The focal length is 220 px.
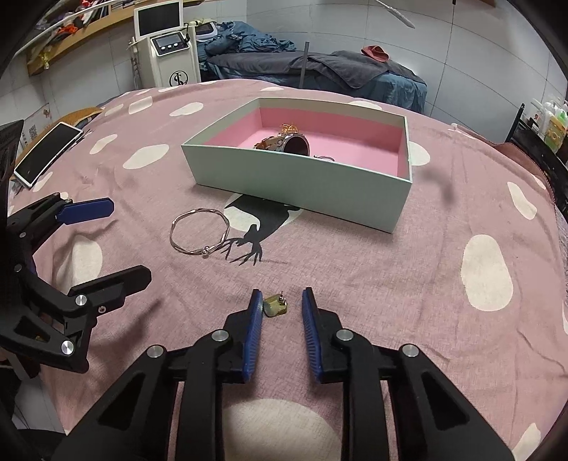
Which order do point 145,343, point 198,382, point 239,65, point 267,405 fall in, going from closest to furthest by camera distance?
1. point 198,382
2. point 267,405
3. point 145,343
4. point 239,65

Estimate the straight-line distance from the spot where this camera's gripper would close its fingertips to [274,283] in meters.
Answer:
0.012

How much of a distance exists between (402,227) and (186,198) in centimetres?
19.6

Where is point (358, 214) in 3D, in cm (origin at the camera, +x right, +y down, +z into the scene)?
(5.5, -1.8, 15.4)

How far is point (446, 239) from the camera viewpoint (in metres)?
0.140

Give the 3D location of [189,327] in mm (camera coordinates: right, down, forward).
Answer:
(-57, 53, 115)

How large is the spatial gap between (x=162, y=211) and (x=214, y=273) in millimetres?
94

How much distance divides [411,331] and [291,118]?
277 mm

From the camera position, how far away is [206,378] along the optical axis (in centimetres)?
5.6

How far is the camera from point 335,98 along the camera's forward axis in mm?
373

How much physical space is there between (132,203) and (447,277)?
0.952 ft

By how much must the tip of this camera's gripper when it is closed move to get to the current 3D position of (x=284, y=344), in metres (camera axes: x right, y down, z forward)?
(-0.001, 0.020, -0.022)

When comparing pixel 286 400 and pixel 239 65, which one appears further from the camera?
pixel 239 65

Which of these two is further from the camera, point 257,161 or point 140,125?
point 140,125

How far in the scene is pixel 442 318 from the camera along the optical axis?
10.3 centimetres

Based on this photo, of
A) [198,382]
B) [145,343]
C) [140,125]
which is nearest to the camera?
[198,382]

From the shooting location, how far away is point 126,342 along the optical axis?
0.338ft

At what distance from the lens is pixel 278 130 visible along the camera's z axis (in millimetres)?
278

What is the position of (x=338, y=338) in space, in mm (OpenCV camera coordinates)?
(21, 38, 76)

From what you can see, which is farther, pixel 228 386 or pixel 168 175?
pixel 168 175

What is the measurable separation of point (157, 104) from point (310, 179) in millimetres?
517

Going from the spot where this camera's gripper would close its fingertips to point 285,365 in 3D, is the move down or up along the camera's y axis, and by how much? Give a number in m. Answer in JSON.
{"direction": "down", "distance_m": 0.029}

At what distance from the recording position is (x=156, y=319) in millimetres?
117

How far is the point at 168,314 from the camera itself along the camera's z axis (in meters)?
0.121

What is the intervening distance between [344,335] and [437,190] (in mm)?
190

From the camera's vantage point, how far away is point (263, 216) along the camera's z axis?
0.175 meters

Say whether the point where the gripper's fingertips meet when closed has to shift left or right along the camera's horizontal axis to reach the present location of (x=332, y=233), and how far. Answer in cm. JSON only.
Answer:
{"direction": "right", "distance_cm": 3.5}
